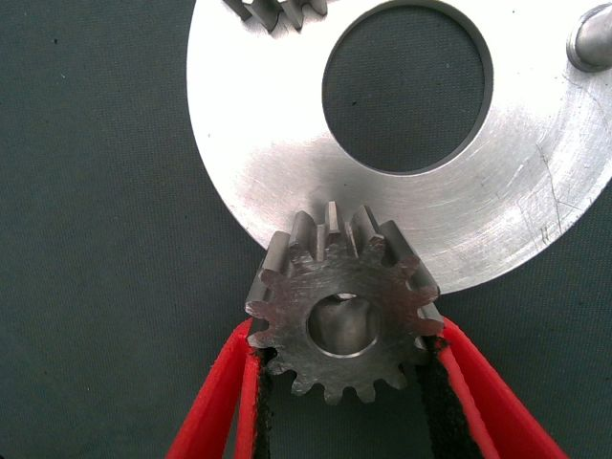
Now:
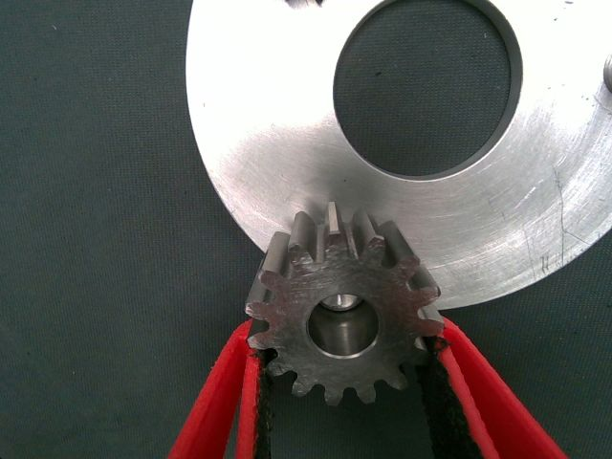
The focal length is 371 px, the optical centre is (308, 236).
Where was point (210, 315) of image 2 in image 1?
[218, 315]
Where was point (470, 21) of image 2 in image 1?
[442, 28]
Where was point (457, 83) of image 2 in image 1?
[435, 84]
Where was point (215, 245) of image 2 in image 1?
[220, 247]
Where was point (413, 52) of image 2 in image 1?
[393, 58]
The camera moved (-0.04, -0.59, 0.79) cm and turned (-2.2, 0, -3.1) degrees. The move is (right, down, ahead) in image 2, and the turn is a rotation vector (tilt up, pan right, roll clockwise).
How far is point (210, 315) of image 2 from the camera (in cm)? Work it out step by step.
In image 1: (218, 315)
Lens distortion: small
Corrected for the turn = (218, 315) rotated by (2.2, 0, 3.1) degrees = (215, 295)
Parallax in y = 295 - 315 = -20 px
Pixels from centre = 295 - 236 = 59 px
Depth = (focal length * move down - pixels from centre * move ahead) / parallax = (371 * (-0.59) - 59 * 0.79) / (-20) = (-218.89 - 46.61) / (-20) = -265.5 / (-20) = 13.3 cm
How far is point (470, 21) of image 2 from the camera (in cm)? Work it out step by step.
In image 1: (442, 28)
Lens distortion: small
Corrected for the turn = (442, 28) rotated by (2.2, 0, 3.1) degrees = (457, 17)
Parallax in x = 457 - 470 = -13 px
Pixels from centre = 457 - 308 = 149 px
Depth = (focal length * move right - pixels from centre * move ahead) / parallax = (371 * (-0.04) - 149 * 0.79) / (-13) = (-14.84 - 117.71) / (-13) = -132.55 / (-13) = 10.2 cm
